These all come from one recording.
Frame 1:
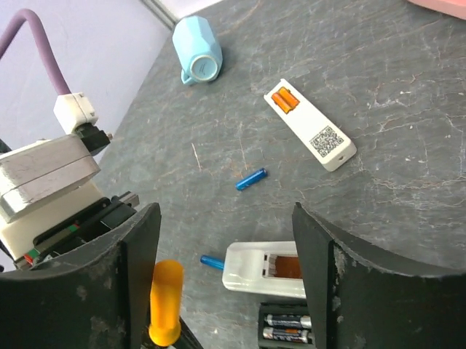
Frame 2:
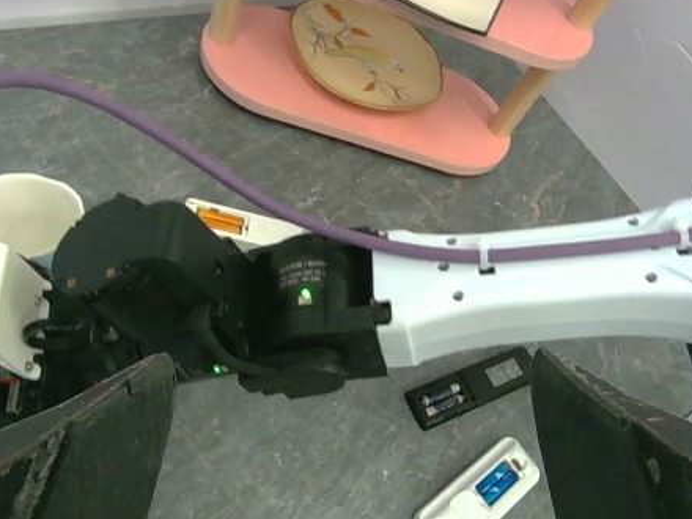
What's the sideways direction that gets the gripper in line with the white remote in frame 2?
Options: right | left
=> right
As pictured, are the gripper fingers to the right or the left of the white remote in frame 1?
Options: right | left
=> left
